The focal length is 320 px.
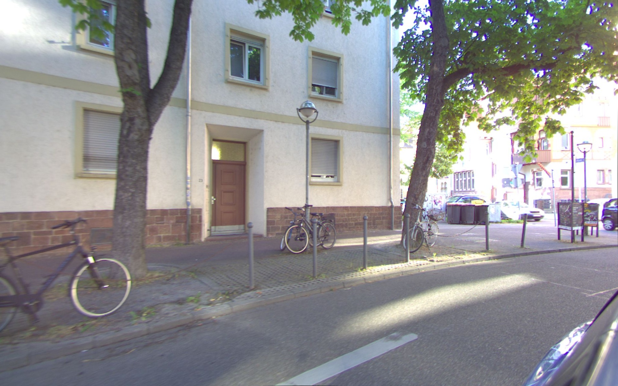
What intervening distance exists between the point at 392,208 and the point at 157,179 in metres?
8.58

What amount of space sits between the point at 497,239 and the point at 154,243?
34.3ft

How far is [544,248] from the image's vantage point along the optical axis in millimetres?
8771

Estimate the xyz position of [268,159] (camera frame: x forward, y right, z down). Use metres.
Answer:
(10.61, -1.22, -0.96)

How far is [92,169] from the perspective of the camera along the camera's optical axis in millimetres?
8007

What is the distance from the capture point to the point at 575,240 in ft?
33.7

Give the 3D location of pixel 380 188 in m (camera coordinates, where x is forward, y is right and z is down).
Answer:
(12.69, 3.01, -0.05)

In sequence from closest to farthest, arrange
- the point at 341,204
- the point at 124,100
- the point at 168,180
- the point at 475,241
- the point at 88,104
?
1. the point at 124,100
2. the point at 88,104
3. the point at 168,180
4. the point at 475,241
5. the point at 341,204

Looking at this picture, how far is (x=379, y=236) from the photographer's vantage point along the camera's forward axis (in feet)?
35.0

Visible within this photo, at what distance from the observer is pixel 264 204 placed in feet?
34.4

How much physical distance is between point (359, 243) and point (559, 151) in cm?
3528

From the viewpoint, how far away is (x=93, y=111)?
7.99 meters

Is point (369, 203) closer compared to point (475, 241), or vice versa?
point (475, 241)

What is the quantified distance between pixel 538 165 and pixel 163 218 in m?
40.2

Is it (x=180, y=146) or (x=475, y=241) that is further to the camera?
(x=475, y=241)

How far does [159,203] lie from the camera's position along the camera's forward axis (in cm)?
876

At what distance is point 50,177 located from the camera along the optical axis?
24.1ft

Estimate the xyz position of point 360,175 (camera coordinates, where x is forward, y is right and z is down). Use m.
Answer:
(12.31, 2.13, -0.51)

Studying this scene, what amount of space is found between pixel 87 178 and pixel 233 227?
4.37 m

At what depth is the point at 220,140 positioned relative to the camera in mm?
10517

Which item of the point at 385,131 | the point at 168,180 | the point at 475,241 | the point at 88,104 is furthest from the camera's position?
the point at 385,131

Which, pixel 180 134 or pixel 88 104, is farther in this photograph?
pixel 180 134

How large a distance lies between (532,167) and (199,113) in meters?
39.6
